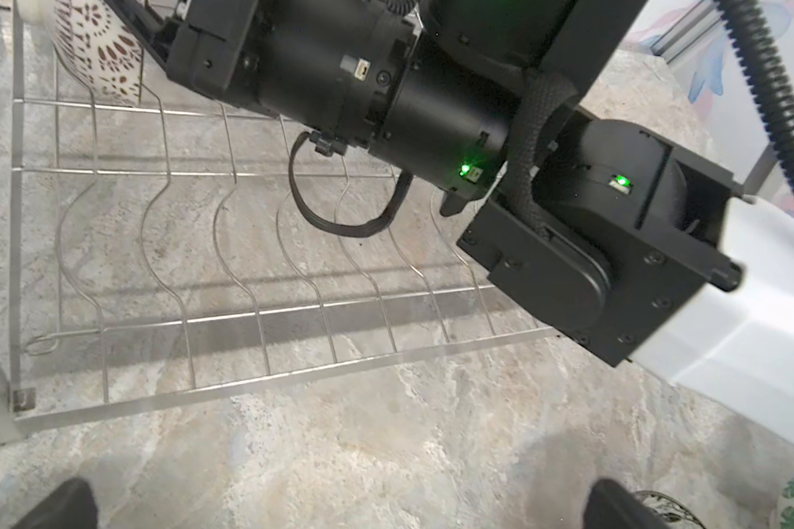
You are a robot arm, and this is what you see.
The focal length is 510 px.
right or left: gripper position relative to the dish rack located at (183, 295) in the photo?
Right

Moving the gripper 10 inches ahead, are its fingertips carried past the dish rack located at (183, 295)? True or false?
True

